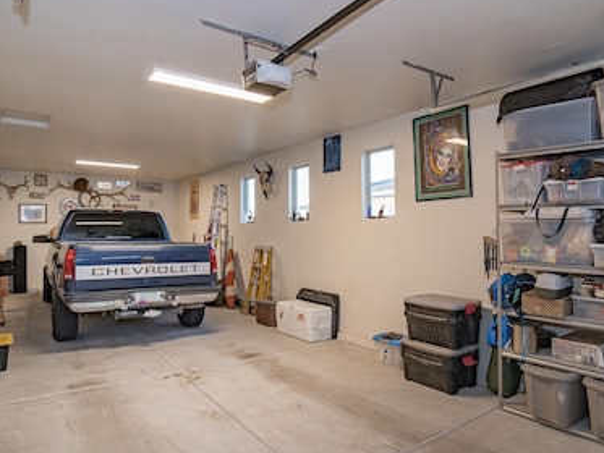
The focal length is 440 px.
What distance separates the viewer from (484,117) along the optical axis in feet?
13.2

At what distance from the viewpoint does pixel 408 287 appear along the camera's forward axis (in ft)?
15.9

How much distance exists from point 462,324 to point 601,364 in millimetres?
1187

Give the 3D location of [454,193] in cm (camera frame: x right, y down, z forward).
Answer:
(157, -34, 427)

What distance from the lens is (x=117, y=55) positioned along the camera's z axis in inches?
144

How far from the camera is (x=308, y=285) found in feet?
21.9

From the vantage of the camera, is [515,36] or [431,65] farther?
[431,65]

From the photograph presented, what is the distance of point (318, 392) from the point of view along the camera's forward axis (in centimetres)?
381

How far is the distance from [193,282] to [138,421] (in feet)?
8.27

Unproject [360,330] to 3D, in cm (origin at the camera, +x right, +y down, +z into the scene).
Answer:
(77, 132, 550)

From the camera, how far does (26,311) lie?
8394 mm

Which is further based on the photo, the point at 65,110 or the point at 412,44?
the point at 65,110

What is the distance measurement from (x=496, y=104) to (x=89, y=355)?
508 cm

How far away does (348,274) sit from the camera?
5.79m

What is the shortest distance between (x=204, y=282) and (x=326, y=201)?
1934mm

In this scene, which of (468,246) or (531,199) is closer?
(531,199)

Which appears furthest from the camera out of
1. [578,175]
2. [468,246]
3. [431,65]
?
[468,246]

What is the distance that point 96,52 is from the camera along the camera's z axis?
3625 mm

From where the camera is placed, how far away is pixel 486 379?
3823mm

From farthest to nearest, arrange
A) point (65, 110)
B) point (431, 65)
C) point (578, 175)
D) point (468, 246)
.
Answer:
point (65, 110) > point (468, 246) > point (431, 65) > point (578, 175)

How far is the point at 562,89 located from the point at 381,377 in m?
2.95

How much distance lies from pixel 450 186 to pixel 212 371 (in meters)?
3.00

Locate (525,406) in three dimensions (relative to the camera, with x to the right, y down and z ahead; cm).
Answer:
(177, 142, 320)
